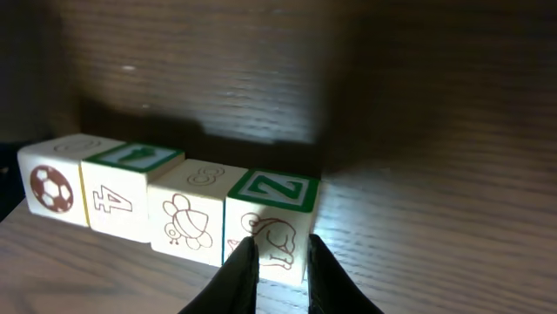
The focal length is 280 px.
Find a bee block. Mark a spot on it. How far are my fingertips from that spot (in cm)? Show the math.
Where the fingertips would meet: pixel (275, 259), depth ≈ 9.5 cm
Bee block: pixel (120, 169), depth ≈ 10.1 cm
Forward = object depth - fingertip depth = 10.1 - 9.5 = 0.6 cm
Right of the fingertips ≈ -5.6 cm
Down from the fingertips ≈ -3.0 cm
Straight-line distance = sqrt(forward^2 + right^2 + down^2) = sqrt(0.6^2 + (-5.6)^2 + (-3.0)^2) = 6.4 cm
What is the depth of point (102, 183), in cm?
10.4
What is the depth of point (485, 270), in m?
0.112
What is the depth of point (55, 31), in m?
0.126
